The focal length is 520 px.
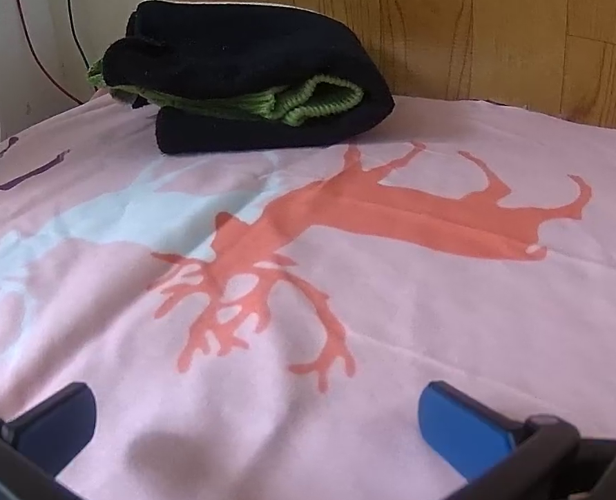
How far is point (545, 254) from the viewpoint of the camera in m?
0.215

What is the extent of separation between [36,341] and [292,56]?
22.8 centimetres

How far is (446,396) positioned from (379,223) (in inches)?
5.00

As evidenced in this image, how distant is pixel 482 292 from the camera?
0.194 m

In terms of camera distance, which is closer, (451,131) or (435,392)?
(435,392)

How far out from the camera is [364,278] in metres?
0.203

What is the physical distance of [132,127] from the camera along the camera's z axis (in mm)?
375

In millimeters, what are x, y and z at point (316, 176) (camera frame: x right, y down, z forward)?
(5, -41, 285)

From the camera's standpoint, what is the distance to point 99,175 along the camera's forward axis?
0.301 meters

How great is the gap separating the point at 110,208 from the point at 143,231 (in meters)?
0.036

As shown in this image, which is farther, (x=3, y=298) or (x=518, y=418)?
(x=3, y=298)

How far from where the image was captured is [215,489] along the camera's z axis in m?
0.126

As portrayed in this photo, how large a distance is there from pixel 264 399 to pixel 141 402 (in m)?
0.039

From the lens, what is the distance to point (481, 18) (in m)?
0.412

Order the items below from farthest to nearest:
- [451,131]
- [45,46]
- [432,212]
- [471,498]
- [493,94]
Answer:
[45,46] → [493,94] → [451,131] → [432,212] → [471,498]

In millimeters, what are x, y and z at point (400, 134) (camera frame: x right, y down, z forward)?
(64, -79, 348)

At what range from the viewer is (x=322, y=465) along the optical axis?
13.2 centimetres

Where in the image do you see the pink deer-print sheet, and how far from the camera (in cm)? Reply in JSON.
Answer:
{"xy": [458, 318], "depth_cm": 18.1}
